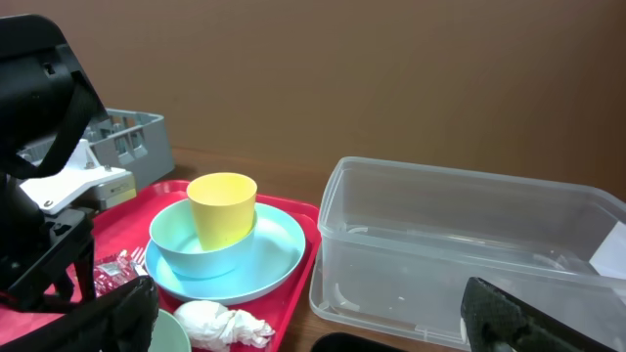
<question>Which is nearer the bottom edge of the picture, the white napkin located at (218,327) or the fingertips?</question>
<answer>the white napkin located at (218,327)</answer>
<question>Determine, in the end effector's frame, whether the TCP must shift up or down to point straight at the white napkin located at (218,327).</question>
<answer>down</answer>
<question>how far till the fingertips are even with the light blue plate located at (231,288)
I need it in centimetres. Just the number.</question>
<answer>18.2</answer>
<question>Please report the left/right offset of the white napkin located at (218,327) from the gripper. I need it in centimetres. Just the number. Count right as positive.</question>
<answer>-7.7</answer>
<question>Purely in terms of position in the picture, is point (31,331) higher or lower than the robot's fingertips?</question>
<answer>lower</answer>
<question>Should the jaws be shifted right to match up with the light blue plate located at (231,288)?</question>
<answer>no</answer>
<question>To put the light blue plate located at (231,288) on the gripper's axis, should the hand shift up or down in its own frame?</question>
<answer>down</answer>
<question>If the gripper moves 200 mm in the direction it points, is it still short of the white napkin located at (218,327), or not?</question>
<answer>no</answer>
